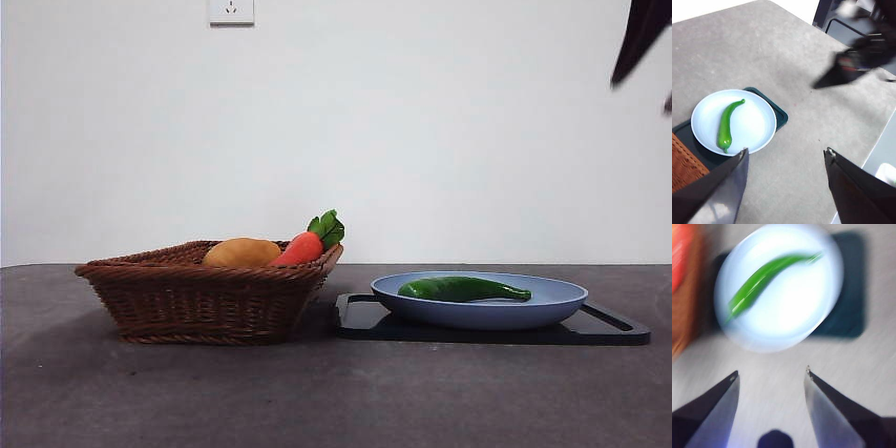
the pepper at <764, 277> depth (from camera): 0.328 m.
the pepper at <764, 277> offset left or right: 0.012 m left.
